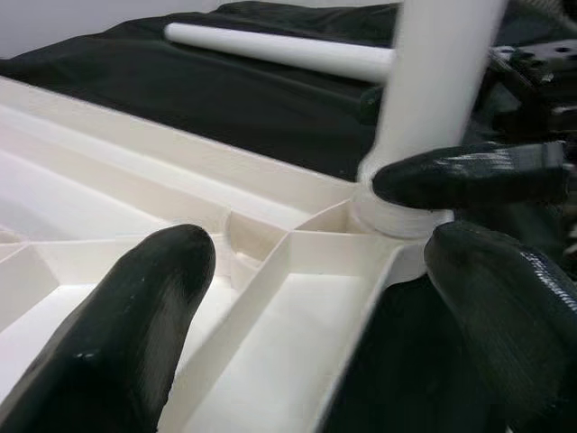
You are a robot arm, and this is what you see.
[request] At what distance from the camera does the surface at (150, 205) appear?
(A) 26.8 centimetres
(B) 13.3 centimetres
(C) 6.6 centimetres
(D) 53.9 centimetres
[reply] A
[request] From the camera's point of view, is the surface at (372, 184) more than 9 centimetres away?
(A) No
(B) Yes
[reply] B
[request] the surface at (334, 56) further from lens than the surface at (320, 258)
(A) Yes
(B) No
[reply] A
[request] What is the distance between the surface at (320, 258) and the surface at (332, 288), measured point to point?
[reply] 1.8 centimetres
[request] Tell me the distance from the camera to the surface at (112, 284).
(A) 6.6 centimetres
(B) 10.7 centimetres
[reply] A
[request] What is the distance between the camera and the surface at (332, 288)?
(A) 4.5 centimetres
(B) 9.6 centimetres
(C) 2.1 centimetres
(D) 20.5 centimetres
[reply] D
